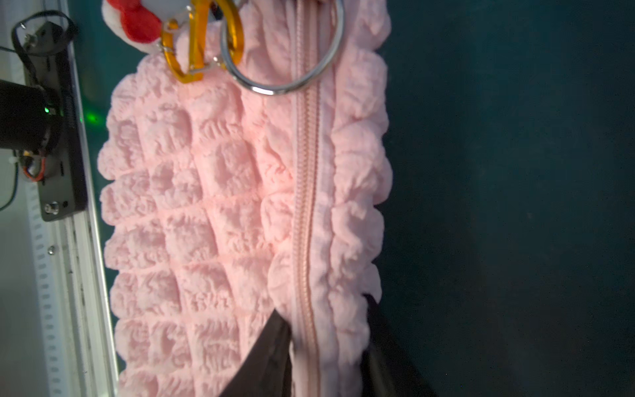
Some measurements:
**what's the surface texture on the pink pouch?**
puffy, quilted squares

**What's the distance to the spot at [535, 352] from the camera position? A rough figure will do.**
Approx. 11 cm.

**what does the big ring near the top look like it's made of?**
It looks like shiny silver-colored metal.

**Quick one: the spot at [82, 130] or the orange S-clip @ [199, 44], which is farther out from the camera?**
The spot at [82, 130].

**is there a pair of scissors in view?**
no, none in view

**How far away does the spot at [191, 361] sit from the point where this was shot? A rough figure will do.**
Approx. 11 cm.

**How far from the camera would you say the spot at [328, 44] is? A rough figure will do.**
Approx. 7 cm.

